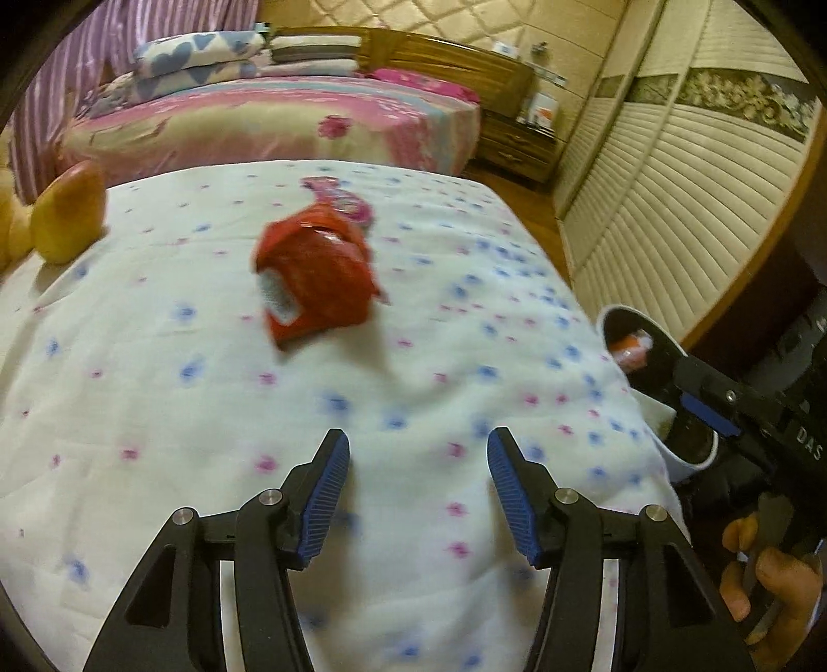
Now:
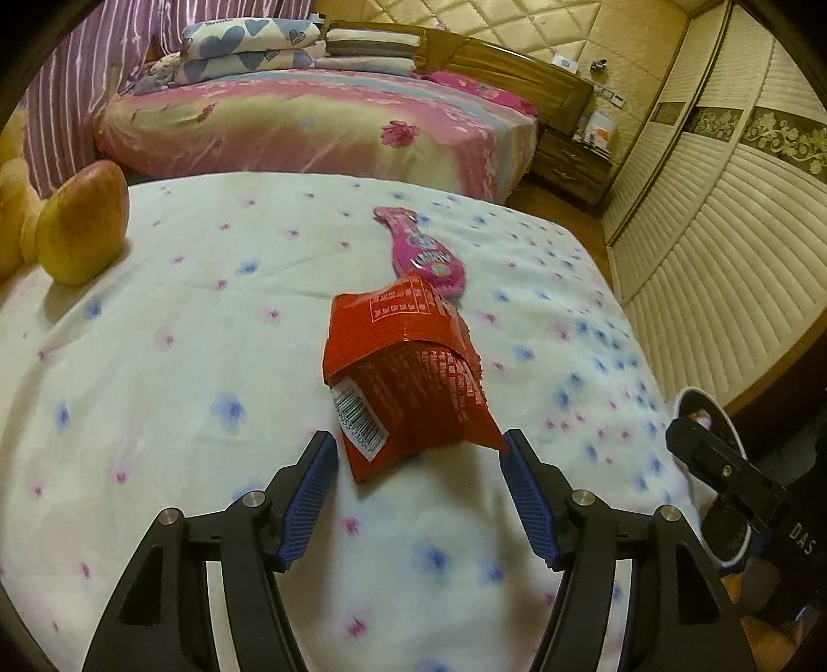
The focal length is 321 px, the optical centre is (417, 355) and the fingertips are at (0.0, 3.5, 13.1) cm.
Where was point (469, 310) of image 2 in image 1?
[375, 235]
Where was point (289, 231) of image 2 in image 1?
[234, 201]
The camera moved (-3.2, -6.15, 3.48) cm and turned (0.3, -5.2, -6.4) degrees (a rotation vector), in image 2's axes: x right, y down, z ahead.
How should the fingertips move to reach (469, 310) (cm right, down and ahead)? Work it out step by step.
Same point in image 1: (375, 235)
Lens distortion: too large to triangulate
Depth by eye ≈ 19.3 cm
Right of the camera = (x - centre x) * depth / focal length = (469 - 417) * 19.3 / 321 = 3.1 cm
Down from the camera = (y - centre y) * depth / focal length = (310 - 355) * 19.3 / 321 = -2.7 cm
Offset = (right, down, depth) - fingertips = (3.1, -2.7, 19.3) - (0.0, 3.5, 13.1) = (3.1, -6.2, 6.2) cm
Would closing now pinch that exact spot? no
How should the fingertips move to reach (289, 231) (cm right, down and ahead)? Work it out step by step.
Same point in image 1: (234, 201)
Lens distortion: too large to triangulate
Depth by eye ≈ 20.3 cm
Right of the camera ≈ -9.1 cm
Down from the camera ≈ -8.8 cm
Offset = (right, down, depth) - fingertips = (-9.1, -8.8, 20.3) - (0.0, 3.5, 13.1) = (-9.1, -12.3, 7.2) cm
Would closing now pinch that exact spot? no
